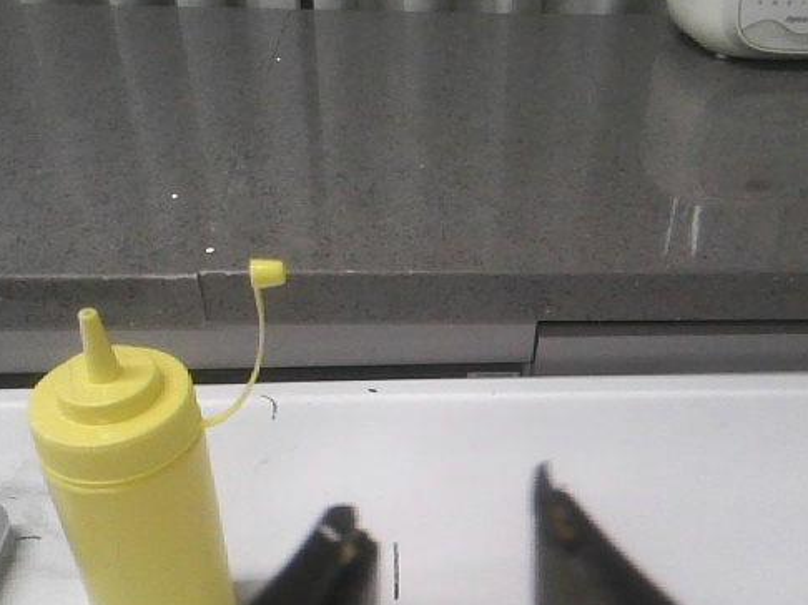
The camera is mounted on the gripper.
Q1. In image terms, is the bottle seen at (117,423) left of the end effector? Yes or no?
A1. Yes

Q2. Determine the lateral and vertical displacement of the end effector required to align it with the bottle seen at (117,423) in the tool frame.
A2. Shift 12.2 cm to the left and 6.6 cm down.

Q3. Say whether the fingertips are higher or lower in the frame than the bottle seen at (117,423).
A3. The fingertips are lower in the frame.

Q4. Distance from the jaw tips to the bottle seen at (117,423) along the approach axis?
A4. Roughly 17.5 cm ahead of the tips.

